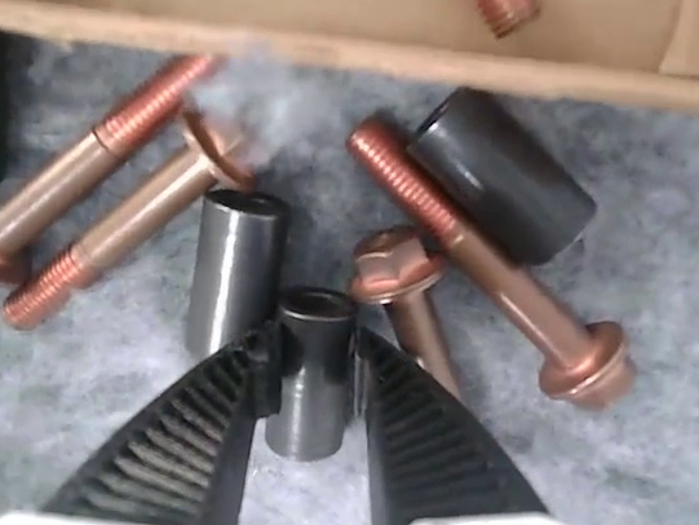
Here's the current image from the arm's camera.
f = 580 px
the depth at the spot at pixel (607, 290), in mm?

About 127 mm from the camera.

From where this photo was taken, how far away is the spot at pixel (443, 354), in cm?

Approximately 12.7 cm.

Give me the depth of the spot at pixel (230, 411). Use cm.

Roughly 10.1 cm.

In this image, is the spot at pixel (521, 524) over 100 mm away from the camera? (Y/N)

N

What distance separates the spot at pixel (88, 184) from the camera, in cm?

12.6 cm, roughly.

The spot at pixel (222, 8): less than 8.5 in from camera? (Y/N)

Y

